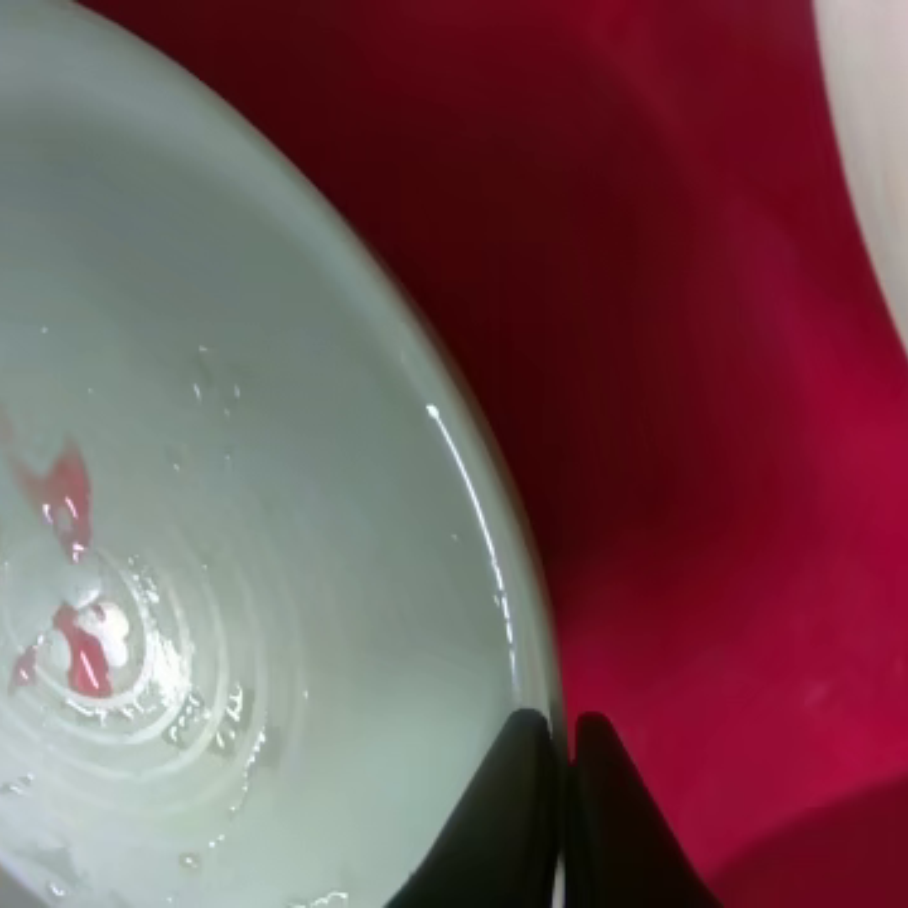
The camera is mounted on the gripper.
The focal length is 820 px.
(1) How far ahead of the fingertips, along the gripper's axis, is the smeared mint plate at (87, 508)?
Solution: ~3.8cm
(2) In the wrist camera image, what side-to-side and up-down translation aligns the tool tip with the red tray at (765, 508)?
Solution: 2.4cm to the right / 2.6cm up
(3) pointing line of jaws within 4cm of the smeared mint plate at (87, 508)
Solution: No
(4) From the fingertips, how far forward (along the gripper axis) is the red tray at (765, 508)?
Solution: ~1.1cm
